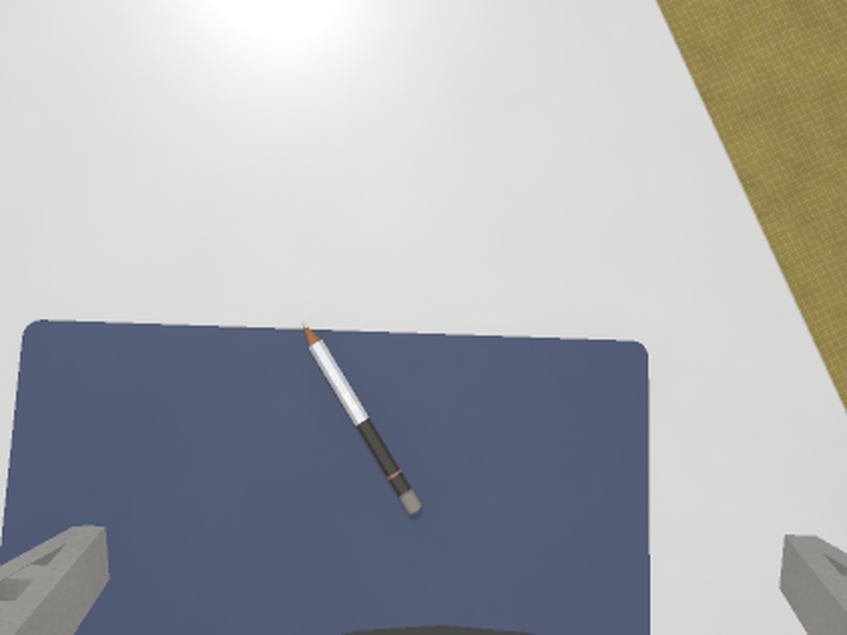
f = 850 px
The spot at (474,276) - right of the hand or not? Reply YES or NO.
YES

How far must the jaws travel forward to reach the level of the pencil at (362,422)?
approx. 26.2 centimetres

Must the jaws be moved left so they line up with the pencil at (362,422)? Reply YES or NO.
YES

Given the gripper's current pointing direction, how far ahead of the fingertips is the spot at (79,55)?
approx. 31.7 centimetres

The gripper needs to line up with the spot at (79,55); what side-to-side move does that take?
18.1 centimetres left

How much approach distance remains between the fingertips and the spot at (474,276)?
approx. 29.8 centimetres

